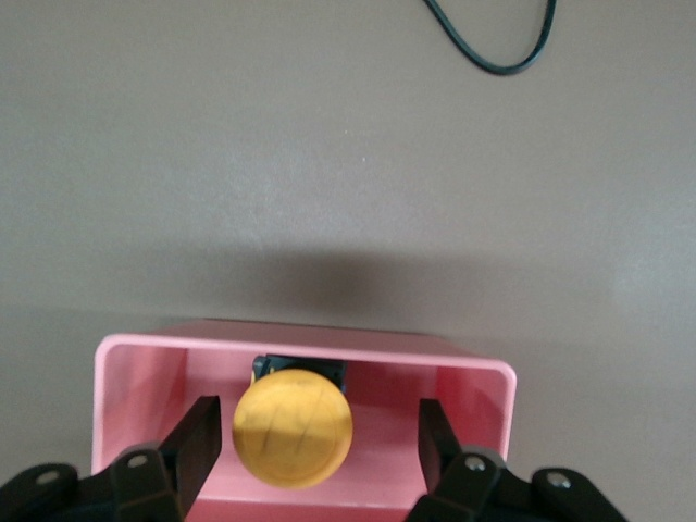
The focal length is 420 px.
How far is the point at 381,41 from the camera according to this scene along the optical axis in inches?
8.26

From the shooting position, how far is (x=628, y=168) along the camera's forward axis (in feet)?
0.727

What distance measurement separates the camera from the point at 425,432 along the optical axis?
136 mm

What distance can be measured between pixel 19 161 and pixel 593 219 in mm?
291

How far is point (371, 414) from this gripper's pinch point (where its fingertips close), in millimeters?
61

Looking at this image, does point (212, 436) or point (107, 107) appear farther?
point (107, 107)

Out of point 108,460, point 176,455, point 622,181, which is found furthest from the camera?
point 622,181

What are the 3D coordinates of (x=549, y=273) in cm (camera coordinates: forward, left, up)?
(22.1, -10.5, -0.6)

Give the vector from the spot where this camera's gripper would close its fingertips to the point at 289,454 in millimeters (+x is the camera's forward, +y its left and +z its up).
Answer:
(-33, 8, 0)

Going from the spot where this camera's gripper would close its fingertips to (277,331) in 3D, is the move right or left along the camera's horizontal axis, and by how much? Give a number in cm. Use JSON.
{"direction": "left", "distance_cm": 2.1}

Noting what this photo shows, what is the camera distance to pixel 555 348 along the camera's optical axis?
22.4cm

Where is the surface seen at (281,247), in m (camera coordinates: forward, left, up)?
(0.212, 0.035, 0.008)

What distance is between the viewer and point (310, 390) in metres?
0.132

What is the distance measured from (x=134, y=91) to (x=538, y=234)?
8.50 inches

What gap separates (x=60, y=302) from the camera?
206 mm

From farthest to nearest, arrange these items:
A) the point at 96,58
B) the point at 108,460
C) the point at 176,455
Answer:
the point at 96,58, the point at 108,460, the point at 176,455

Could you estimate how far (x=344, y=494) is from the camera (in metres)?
0.219

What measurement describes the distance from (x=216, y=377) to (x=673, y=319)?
0.245 meters

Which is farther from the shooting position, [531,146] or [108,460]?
[531,146]

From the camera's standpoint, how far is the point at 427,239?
21.6 cm

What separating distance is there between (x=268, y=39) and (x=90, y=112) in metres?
0.093

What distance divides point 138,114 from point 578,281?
0.787 ft

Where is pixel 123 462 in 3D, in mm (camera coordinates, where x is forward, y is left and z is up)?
(109, 60, -52)

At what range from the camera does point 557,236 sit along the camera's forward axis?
22.1cm

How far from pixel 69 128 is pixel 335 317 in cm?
15.9

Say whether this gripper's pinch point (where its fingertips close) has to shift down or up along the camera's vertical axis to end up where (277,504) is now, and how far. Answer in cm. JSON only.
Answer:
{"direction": "down", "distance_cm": 6.5}
